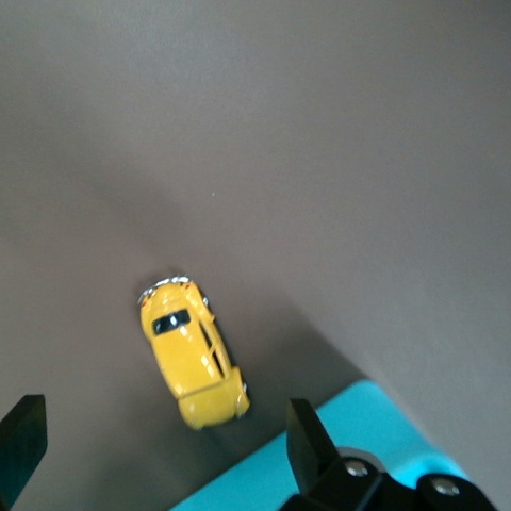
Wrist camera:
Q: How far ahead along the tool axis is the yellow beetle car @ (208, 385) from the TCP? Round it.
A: around 10 centimetres
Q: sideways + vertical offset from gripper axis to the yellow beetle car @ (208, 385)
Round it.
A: right by 2 centimetres, then down by 4 centimetres
